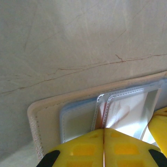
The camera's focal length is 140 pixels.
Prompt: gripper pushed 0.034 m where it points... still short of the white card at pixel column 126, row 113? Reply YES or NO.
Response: NO

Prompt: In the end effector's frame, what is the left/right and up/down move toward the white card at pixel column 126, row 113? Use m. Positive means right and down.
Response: (0.018, -0.005)

